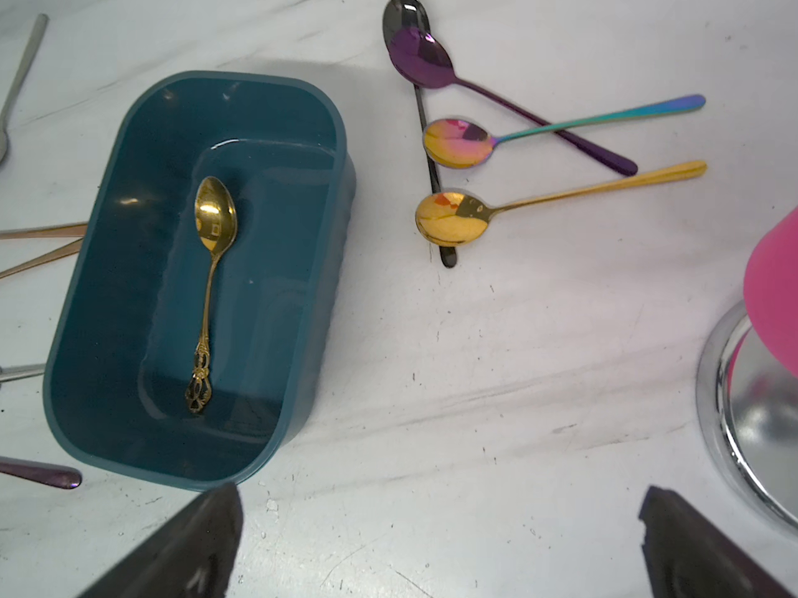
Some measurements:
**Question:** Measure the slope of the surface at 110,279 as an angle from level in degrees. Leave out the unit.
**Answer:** 79

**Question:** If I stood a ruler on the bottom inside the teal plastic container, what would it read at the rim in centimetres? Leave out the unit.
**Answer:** 6.1

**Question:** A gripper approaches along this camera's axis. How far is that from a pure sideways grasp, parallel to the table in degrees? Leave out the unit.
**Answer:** 75

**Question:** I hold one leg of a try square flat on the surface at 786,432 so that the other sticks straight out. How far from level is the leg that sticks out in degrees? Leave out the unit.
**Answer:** 87

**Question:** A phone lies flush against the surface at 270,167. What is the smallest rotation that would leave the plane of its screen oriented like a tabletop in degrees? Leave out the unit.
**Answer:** 2

